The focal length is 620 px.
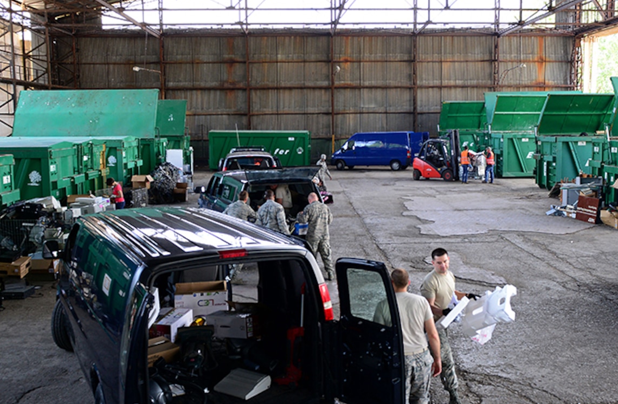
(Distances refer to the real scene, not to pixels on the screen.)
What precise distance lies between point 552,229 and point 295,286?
10480 millimetres

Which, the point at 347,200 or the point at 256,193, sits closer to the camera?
the point at 256,193

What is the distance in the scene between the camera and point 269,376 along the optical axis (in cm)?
459

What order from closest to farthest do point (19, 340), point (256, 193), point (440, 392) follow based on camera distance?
1. point (440, 392)
2. point (19, 340)
3. point (256, 193)

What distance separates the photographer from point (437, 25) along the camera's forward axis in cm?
3427

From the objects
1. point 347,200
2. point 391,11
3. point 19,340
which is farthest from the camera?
point 391,11

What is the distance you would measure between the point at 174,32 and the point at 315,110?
8.74 m

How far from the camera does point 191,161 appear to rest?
24.7m

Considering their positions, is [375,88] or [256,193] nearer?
[256,193]

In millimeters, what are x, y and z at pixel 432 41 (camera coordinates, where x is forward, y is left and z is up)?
(34371, -6935, 9018)

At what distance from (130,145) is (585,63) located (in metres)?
27.3

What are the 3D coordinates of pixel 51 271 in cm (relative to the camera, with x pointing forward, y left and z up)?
(975, 397, -107)

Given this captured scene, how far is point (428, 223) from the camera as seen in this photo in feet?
48.1

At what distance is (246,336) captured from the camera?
5.04 m

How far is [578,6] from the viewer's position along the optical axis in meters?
32.9

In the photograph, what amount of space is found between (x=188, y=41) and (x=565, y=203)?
81.0 feet

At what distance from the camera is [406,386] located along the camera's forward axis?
171 inches

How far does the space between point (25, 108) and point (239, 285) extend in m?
12.9

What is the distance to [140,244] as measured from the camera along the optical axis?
4.33 m

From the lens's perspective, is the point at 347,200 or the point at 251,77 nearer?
the point at 347,200

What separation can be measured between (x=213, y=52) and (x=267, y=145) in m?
7.71

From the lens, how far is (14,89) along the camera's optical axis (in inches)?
1117

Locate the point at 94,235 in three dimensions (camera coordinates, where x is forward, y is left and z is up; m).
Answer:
(5.20, 1.77, -0.28)
